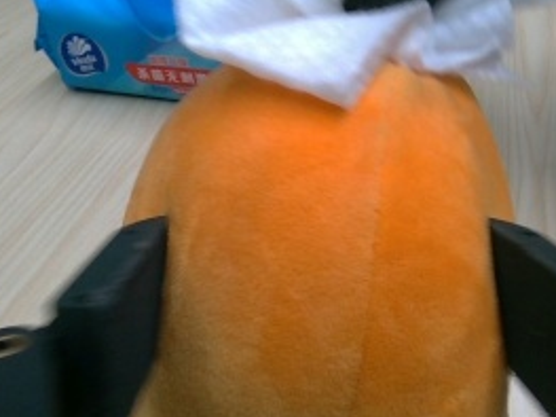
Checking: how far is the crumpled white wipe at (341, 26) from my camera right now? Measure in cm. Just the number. 9.0
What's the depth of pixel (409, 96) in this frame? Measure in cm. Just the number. 8.8
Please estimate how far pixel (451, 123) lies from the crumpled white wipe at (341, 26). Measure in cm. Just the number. 2.9
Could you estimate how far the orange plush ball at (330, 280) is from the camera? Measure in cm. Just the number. 7.2
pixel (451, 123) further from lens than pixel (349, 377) Yes.
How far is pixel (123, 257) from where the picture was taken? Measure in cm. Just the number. 7.4
